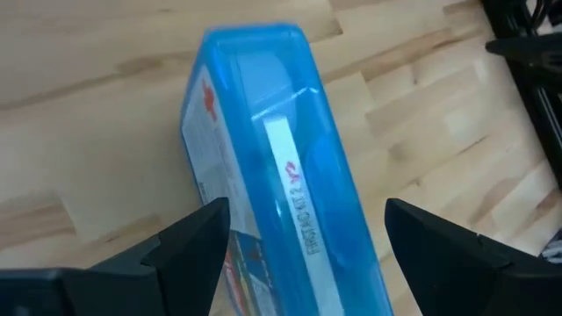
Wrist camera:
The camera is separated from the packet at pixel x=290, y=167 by 9.9 cm.
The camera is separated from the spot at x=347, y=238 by 10.2 cm.
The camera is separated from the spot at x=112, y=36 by 21.8 cm.
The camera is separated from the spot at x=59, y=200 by 19.0 cm.
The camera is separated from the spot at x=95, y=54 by 21.1 cm.
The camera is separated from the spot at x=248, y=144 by 9.7 cm.
